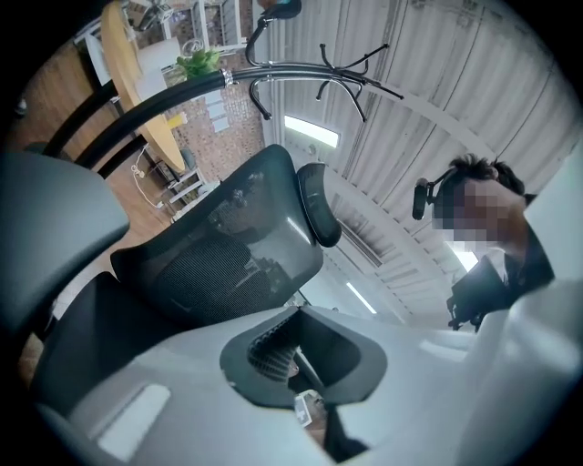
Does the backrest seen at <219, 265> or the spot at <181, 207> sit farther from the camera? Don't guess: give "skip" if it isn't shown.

the spot at <181, 207>

